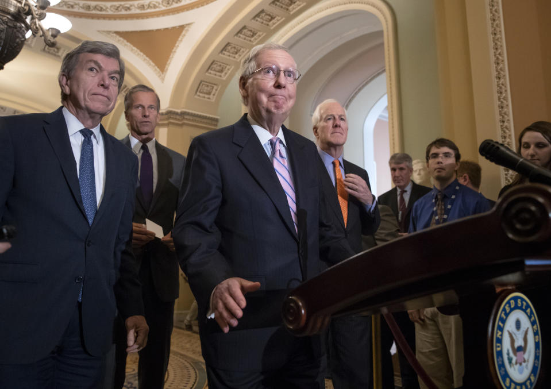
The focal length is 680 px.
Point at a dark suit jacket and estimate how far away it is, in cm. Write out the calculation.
Position in the image: (250, 235)
Edge pixels: (245, 115), (247, 370)
Span in pixels = sqrt((247 - 245)^2 + (370 - 115)^2) = 255 px
Physical span ≈ 77.1 cm
Distance from the camera = focal length * physical span / span in pixels = 680 * 77.1 / 255 = 205.6 cm
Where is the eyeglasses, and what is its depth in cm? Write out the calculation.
Position in the image: (276, 72)
Edge pixels: (253, 71), (301, 75)
Span in pixels = sqrt((301 - 253)^2 + (75 - 71)^2) = 48 px
Physical span ≈ 15.8 cm
Distance from the camera = focal length * physical span / span in pixels = 680 * 15.8 / 48 = 223.8 cm
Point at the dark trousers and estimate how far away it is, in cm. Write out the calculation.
Position in the image: (155, 338)
Edge pixels: (141, 388), (148, 261)
Span in pixels = sqrt((148 - 141)^2 + (388 - 261)^2) = 127 px
Physical span ≈ 57.6 cm
Distance from the camera = focal length * physical span / span in pixels = 680 * 57.6 / 127 = 308.4 cm
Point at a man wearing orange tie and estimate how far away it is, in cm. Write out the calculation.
Position in the image: (351, 225)
Edge pixels: (335, 101), (355, 386)
Span in pixels = sqrt((355 - 335)^2 + (386 - 101)^2) = 286 px
Physical span ≈ 132.9 cm
Distance from the camera = focal length * physical span / span in pixels = 680 * 132.9 / 286 = 316.0 cm
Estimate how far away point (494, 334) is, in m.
1.294
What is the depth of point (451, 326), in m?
3.426
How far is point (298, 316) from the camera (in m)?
1.406
